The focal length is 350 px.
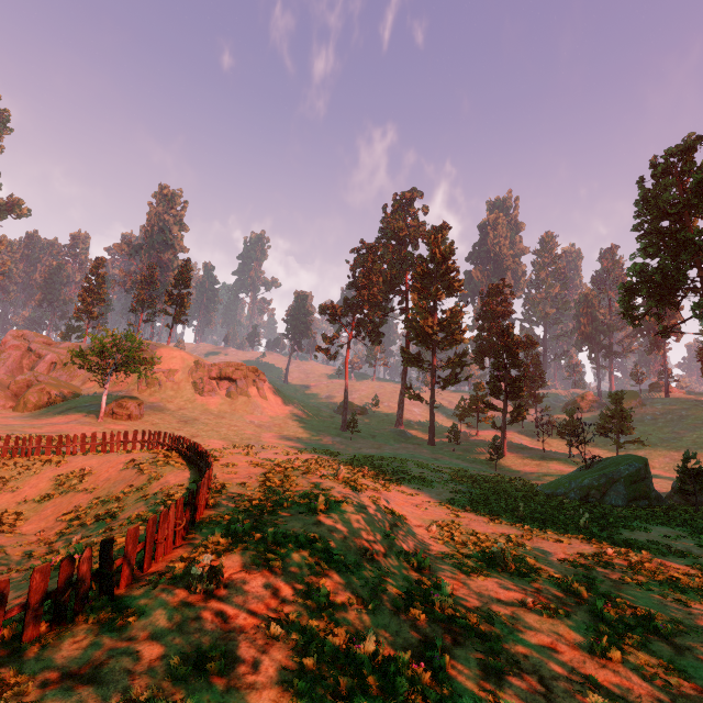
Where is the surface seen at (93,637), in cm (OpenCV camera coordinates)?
(-459, 510, 626)

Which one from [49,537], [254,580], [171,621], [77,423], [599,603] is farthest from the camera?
[77,423]

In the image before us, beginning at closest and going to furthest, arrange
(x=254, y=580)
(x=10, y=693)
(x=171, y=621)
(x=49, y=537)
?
(x=10, y=693), (x=171, y=621), (x=254, y=580), (x=49, y=537)

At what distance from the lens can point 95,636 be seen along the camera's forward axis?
6289 mm

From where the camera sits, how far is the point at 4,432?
2912 centimetres

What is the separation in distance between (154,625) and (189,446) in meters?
12.8

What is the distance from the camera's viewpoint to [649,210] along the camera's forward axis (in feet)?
97.3

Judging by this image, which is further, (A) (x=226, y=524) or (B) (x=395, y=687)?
(A) (x=226, y=524)

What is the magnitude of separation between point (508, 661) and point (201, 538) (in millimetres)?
7918

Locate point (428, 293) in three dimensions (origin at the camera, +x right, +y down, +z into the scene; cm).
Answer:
(1143, -851, 5188)

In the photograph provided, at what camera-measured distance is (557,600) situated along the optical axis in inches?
368

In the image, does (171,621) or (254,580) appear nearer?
(171,621)

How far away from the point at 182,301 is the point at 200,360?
12107 millimetres

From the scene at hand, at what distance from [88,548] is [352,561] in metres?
5.99

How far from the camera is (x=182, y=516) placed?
32.3 ft

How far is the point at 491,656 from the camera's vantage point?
267 inches

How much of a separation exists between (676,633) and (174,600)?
442 inches

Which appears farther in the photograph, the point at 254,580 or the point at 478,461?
the point at 478,461

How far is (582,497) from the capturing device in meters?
23.3

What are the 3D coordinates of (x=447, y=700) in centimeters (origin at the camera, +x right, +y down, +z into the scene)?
(157, 570, 574)

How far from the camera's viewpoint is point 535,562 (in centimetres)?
1198

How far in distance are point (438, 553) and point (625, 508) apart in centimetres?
1723

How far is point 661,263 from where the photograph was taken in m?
30.3
